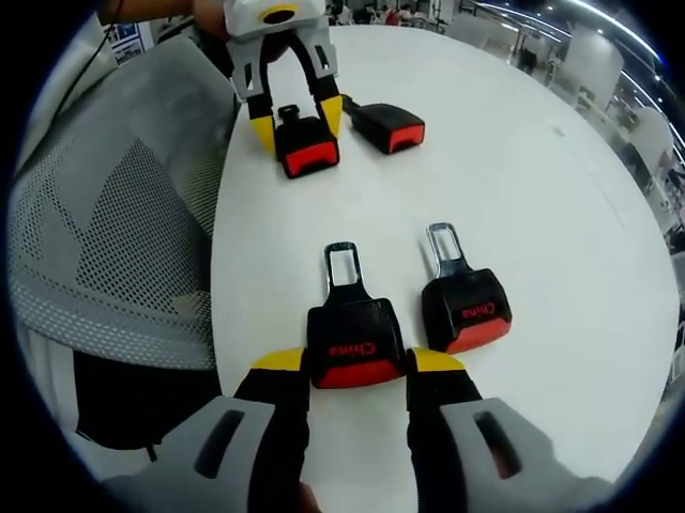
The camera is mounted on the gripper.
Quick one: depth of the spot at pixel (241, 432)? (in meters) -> 0.04 m
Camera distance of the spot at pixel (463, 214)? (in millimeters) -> 183 mm
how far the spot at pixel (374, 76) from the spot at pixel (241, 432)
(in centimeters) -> 49 cm
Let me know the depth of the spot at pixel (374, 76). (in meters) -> 0.33 m
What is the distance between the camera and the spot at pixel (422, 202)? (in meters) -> 0.19 m
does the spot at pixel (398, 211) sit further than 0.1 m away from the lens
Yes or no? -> yes
